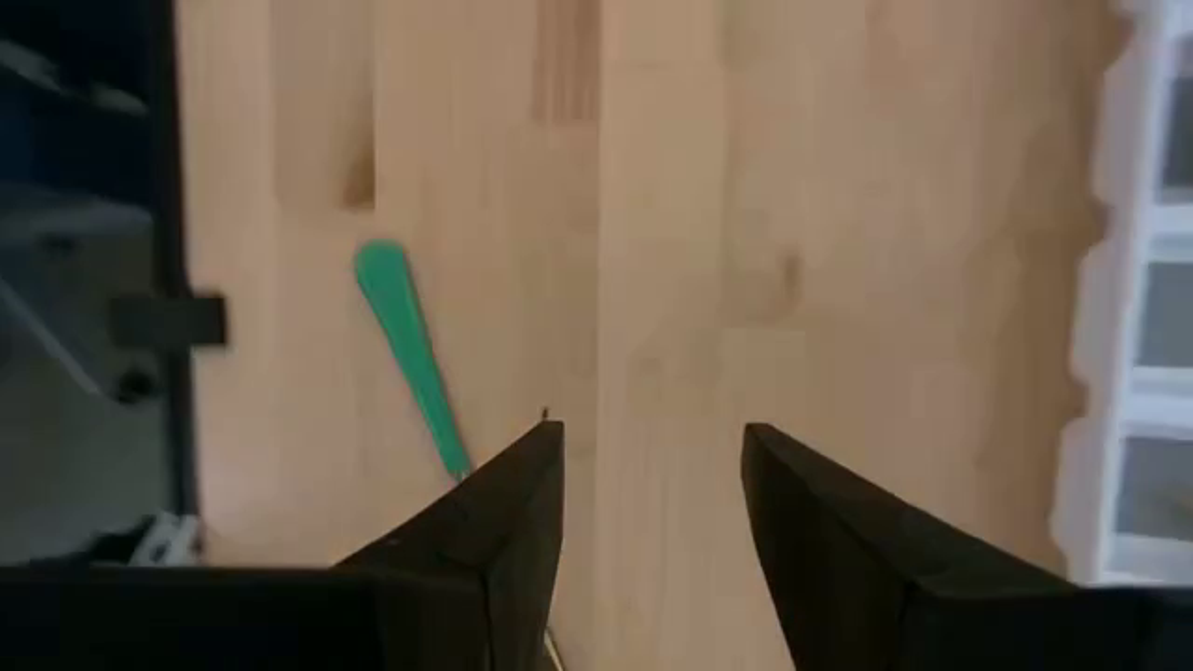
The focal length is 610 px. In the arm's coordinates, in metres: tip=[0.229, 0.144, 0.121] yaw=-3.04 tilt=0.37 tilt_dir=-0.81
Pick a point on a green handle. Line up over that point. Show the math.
Green handle: pixel (383, 267)
Spot straight below the gripper: (702, 364)
Error right in the image ≈ -0.129 m
Error up in the image ≈ 0.038 m
Image right, in the arm's axes = (cos(yaw), sin(yaw)) = (cos(-3.04), sin(-3.04)) = (-0.995, -0.101)
Image up, in the arm's axes = (-sin(yaw), cos(yaw)) = (0.101, -0.995)
Move = error right * image right + error up * image up = -0.129 * (-0.995, -0.101) + 0.038 * (0.101, -0.995) = (0.132, -0.025) m
Goal = tip + move = (0.229, 0.144) + (0.132, -0.025) = (0.361, 0.119) m
Length of the move = sqrt(0.132^2 + (-0.025)^2) = 0.134 m
Lined up to begin with (within 0.02 m)? 0.134 >= 0.02, so no
